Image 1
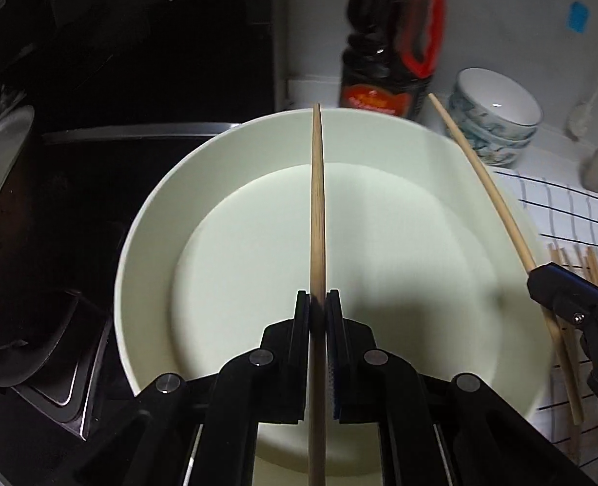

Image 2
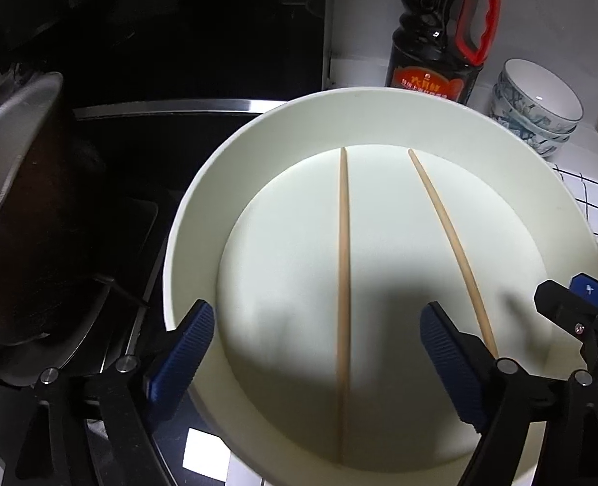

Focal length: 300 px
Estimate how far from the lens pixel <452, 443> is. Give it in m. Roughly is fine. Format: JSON {"estimate_m": 0.14}
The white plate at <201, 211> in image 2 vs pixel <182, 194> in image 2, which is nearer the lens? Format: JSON {"estimate": "white plate at <201, 211> in image 2"}
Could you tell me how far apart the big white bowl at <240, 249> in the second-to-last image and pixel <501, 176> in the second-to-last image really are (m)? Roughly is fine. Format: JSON {"estimate_m": 0.31}
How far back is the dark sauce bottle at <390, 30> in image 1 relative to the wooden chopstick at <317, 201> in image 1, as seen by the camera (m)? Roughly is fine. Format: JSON {"estimate_m": 0.04}
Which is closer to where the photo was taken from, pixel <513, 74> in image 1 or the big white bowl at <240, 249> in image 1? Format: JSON {"estimate": "big white bowl at <240, 249> in image 1"}
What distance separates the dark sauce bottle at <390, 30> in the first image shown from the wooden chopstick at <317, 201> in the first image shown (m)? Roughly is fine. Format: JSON {"estimate_m": 0.19}
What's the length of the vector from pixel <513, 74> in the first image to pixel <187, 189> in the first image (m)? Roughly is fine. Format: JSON {"estimate_m": 0.44}
